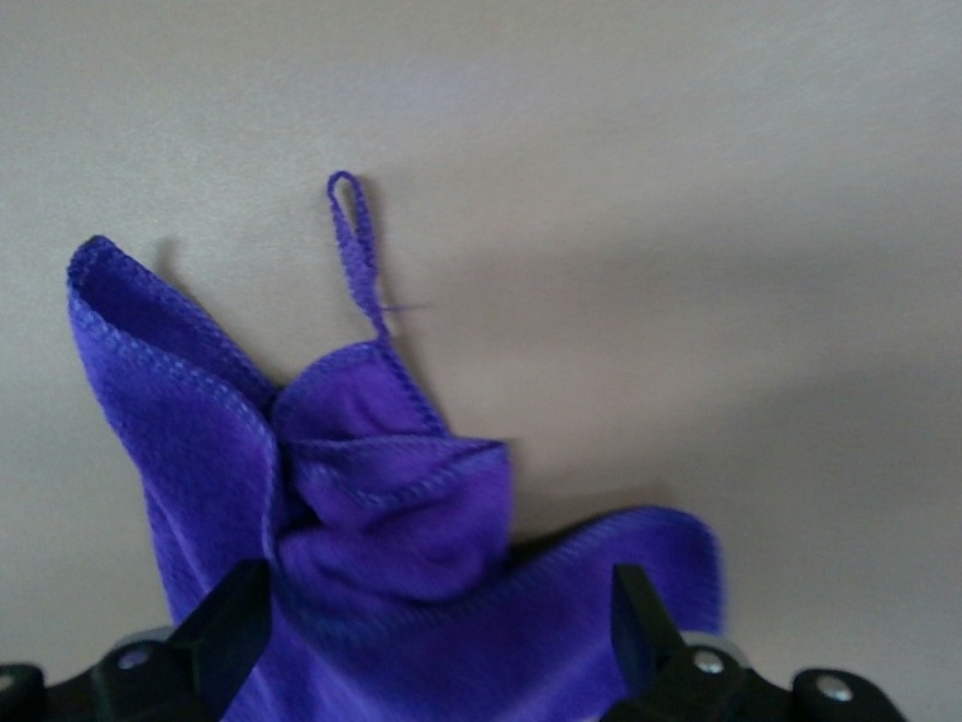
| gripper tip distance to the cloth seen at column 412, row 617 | 1.4 cm. |
